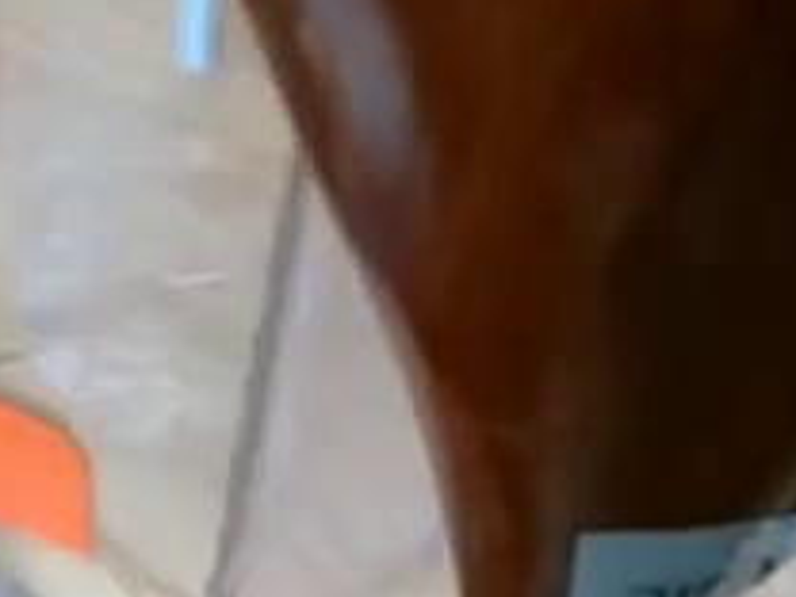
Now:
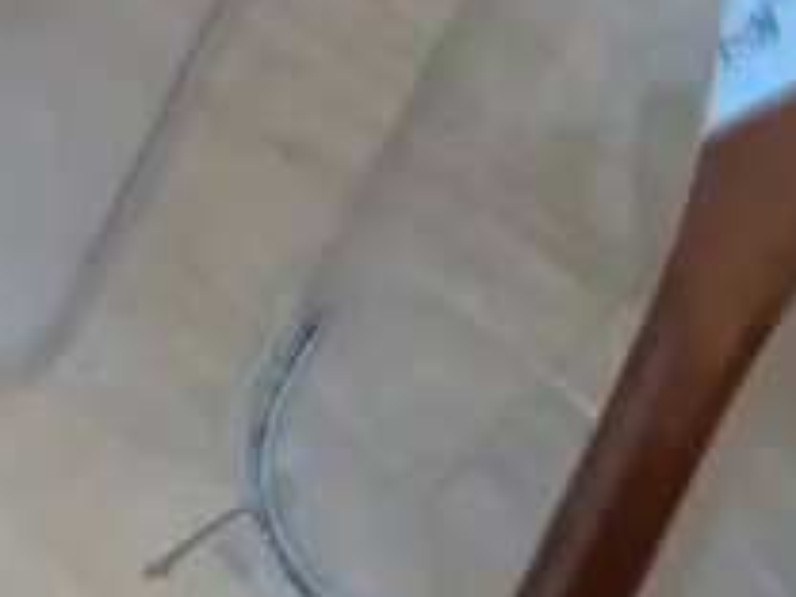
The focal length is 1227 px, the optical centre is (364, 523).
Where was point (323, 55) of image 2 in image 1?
hidden
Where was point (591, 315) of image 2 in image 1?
hidden
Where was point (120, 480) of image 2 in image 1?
out of view
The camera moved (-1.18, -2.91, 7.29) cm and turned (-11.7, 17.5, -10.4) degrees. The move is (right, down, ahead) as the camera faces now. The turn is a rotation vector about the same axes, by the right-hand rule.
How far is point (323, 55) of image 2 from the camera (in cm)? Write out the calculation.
In image 1: hidden, so can't triangulate
Estimated depth ≈ 14.9 cm
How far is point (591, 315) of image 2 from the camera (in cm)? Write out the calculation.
In image 1: hidden, so can't triangulate
Estimated depth ≈ 14.6 cm
